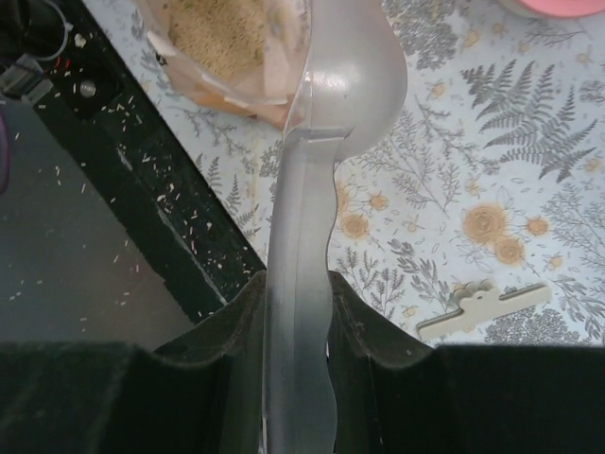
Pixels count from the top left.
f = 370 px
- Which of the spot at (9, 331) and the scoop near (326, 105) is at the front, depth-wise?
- the scoop near (326, 105)
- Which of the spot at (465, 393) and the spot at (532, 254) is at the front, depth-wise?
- the spot at (465, 393)
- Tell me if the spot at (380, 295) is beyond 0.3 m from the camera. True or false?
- true
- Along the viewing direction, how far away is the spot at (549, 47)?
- 0.371 m
